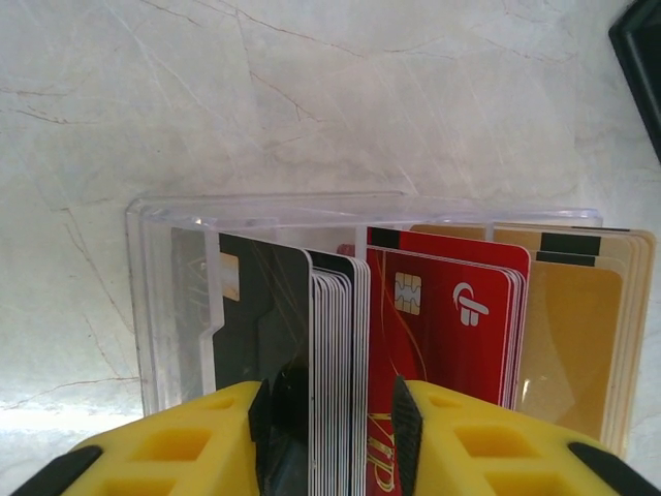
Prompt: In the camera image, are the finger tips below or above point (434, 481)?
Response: above

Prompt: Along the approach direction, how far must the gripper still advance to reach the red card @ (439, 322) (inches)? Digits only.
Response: 0.7

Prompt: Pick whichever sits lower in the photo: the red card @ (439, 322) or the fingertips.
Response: the fingertips

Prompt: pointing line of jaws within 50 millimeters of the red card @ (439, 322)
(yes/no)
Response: yes

